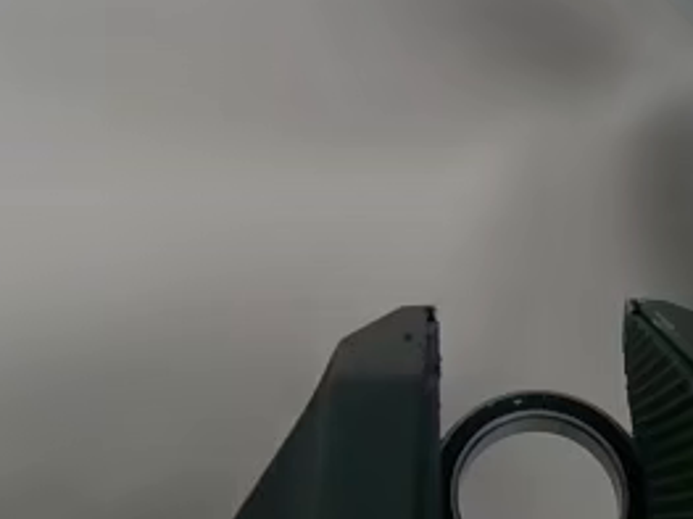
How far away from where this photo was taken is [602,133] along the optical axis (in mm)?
177

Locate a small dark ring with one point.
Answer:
(538, 499)

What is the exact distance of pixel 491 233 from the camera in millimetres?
159

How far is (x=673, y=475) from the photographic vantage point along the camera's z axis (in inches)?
3.07

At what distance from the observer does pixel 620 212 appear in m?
0.165

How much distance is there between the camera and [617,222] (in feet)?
0.536
